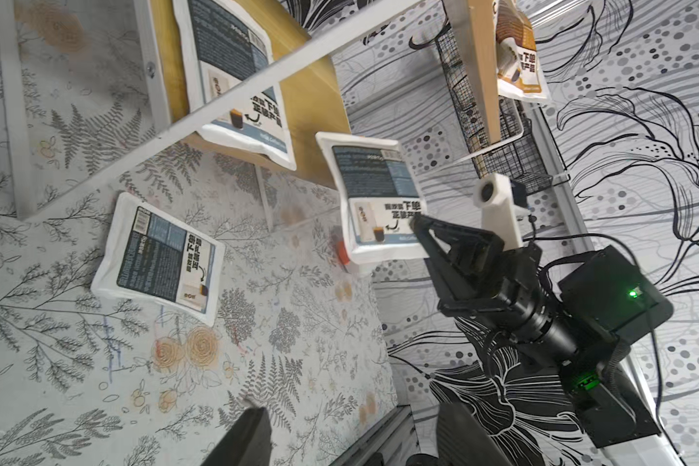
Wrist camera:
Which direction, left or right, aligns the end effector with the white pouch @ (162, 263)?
Left!

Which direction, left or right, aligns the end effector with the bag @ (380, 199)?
Right!

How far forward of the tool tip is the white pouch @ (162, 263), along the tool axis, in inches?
Roughly 8.4 in ahead of the tips.

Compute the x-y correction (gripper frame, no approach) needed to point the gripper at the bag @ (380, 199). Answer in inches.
To center the bag @ (380, 199) on the tool axis, the gripper moves 1.2 in right and 1.0 in down.

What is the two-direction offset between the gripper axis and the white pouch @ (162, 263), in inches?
It's 7.2 in left and 3.3 in down in the gripper's frame.

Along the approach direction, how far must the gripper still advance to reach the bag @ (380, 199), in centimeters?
21.9 cm along the approach axis.

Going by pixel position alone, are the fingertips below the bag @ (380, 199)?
Yes.

